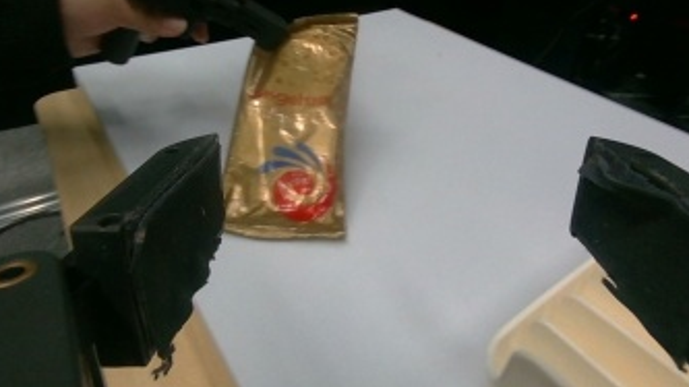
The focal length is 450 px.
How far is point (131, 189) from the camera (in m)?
0.069
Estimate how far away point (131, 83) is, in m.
0.501
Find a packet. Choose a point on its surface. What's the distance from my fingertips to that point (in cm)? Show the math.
Where the fingertips would meet: at (388, 166), depth: about 11.2 cm
Packet: at (284, 160), depth: about 34.0 cm
Forward = object depth - fingertip depth = 34.0 - 11.2 = 22.8 cm
Right of the fingertips: about -6.1 cm
Down from the fingertips: about 0.9 cm
Straight-line distance = sqrt(forward^2 + right^2 + down^2) = sqrt(22.8^2 + (-6.1)^2 + 0.9^2) = 23.6 cm
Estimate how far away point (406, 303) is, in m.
0.282
